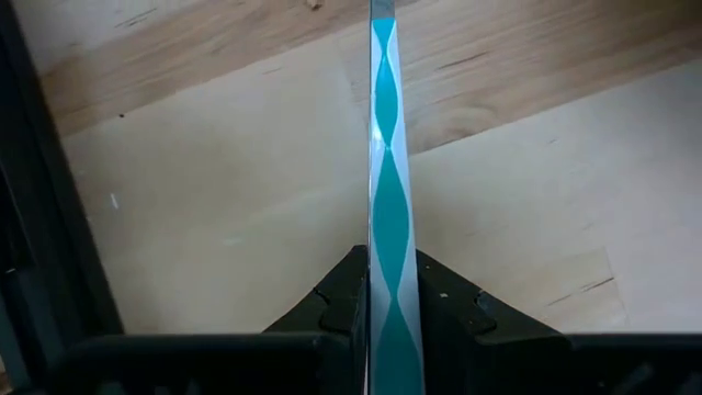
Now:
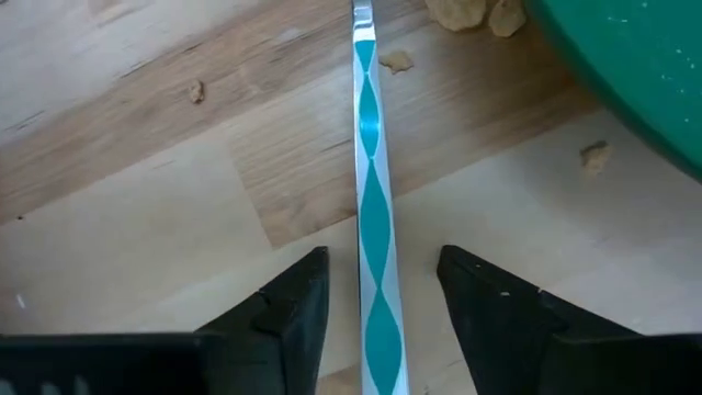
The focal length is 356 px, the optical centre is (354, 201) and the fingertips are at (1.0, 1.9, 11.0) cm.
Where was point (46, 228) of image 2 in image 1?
[145, 129]
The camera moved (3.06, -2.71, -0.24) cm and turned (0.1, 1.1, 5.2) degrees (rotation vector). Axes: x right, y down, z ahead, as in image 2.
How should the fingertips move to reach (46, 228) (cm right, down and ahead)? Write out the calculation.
In image 1: (145, 129)
Lens distortion: small
Without the rotation = (145, 129) rotated by (-0.1, -1.1, -5.2) degrees = (130, 149)
Shift in x = 130 - 46 = 84 px
Pixels from centre = 130 - 354 = -224 px
Depth = (focal length * move right - pixels from centre * move ahead) / shift = (356 * 3.06 - (-224) * (-0.24)) / 84 = (1089.36 - 53.76) / 84 = 1035.6 / 84 = 12.3 cm
Right of the camera: about -10.8 cm
Down from the camera: about 1.0 cm
From the fingertips = (right, down, depth) - fingertips = (-10.8, 1.0, 12.3) - (1.0, 1.9, 11.0) = (-11.8, -0.9, 1.3) cm
Is that point where the fingertips would close? no
